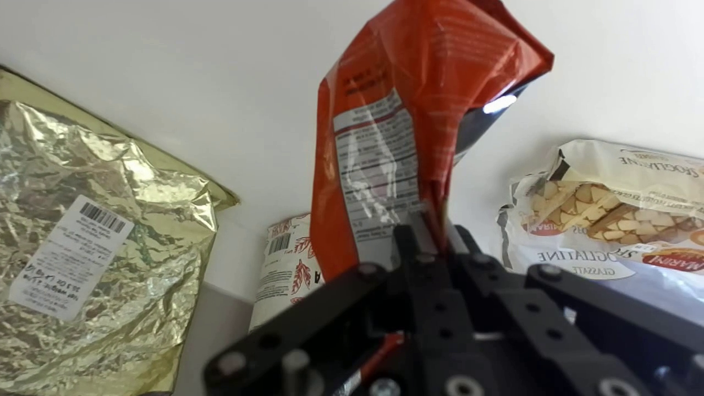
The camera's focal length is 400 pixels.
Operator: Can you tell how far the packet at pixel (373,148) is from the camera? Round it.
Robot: 6 inches
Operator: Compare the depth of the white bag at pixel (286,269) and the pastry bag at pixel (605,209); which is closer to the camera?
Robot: The pastry bag
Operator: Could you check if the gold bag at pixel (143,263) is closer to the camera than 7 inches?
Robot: No
